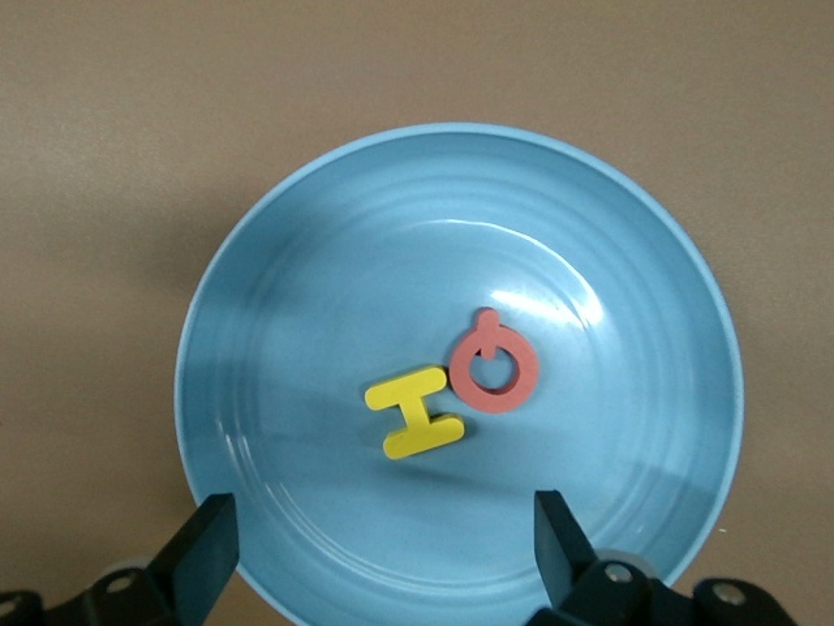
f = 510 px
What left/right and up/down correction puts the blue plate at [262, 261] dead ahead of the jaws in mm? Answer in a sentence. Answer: The horizontal and vertical correction to target the blue plate is 46mm left and 76mm up.
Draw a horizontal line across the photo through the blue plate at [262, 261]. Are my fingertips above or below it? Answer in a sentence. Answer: In the photo, the fingertips are below the blue plate at [262, 261].
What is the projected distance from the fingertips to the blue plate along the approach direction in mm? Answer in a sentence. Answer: Only counting the approach direction, the blue plate is forward of the fingertip plane by 27mm.
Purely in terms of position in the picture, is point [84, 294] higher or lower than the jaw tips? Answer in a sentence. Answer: In the picture, point [84, 294] appears higher than the jaw tips.
